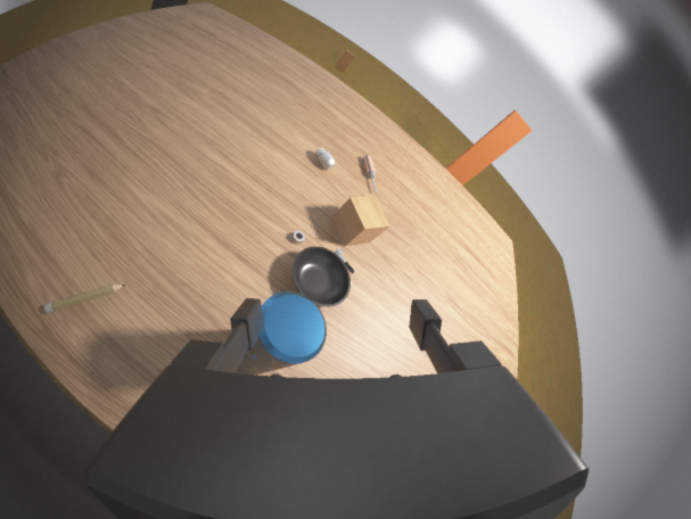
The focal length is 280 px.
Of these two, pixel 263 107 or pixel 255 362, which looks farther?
pixel 263 107

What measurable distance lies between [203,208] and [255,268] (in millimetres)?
105

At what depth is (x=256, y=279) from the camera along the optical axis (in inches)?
12.98

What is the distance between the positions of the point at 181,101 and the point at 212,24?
1.430 ft

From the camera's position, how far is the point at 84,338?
188 mm

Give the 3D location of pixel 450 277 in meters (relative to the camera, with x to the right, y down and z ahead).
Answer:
(0.216, 0.037, 0.553)

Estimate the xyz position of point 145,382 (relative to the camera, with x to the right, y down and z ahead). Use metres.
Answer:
(-0.197, 0.123, 0.209)

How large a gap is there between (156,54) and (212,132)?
0.30m

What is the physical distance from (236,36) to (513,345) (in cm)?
109.6

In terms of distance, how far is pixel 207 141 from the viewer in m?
0.37

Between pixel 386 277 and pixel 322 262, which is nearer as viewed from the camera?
pixel 322 262

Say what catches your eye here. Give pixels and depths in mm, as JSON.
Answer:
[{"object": "bowl", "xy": [321, 276], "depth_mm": 379}, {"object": "nut", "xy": [301, 237], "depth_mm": 389}, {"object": "can", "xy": [286, 334], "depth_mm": 182}, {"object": "pencil", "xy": [81, 297], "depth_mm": 194}, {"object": "screwdriver", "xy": [370, 170], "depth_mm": 537}, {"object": "block", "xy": [360, 220], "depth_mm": 396}]

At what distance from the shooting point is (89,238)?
0.740ft

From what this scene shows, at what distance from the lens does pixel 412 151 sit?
0.72 metres

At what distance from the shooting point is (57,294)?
0.599 feet

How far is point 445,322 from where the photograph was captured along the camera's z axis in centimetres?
48.4

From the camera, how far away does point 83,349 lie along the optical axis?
0.600ft

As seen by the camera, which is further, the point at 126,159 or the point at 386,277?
the point at 386,277
